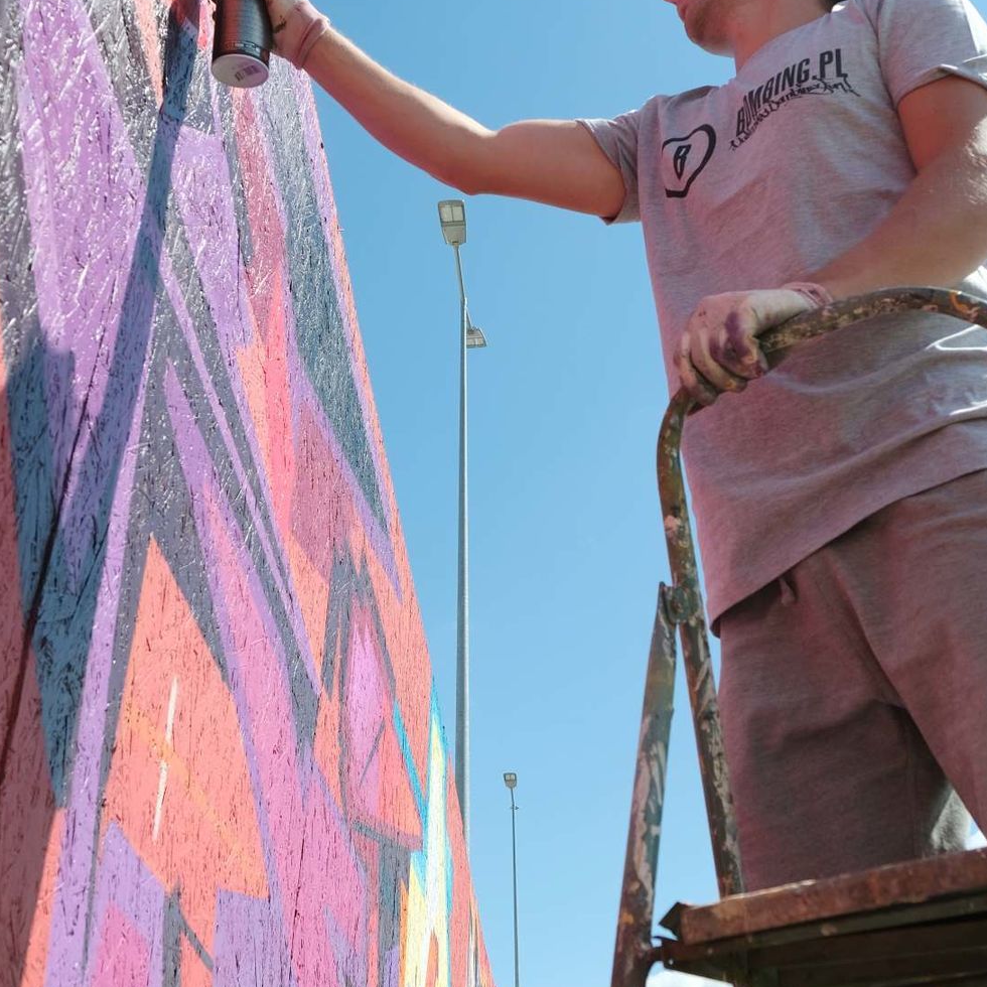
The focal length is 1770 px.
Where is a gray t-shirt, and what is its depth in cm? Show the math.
Position in the image: (788, 224)
Opposite edges: (816, 24), (827, 538)
Span in the image = sqrt((827 - 816)**2 + (538 - 24)**2) = 514 px
Actual span ~ 58.2 cm
Distance = focal length * actual span / span in the image = 1770 * 58.2 / 514 = 200.4 cm
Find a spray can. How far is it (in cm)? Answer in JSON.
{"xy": [242, 22], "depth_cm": 232.5}
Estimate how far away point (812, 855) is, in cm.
177.3
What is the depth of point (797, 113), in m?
2.059
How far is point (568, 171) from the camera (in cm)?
233.7
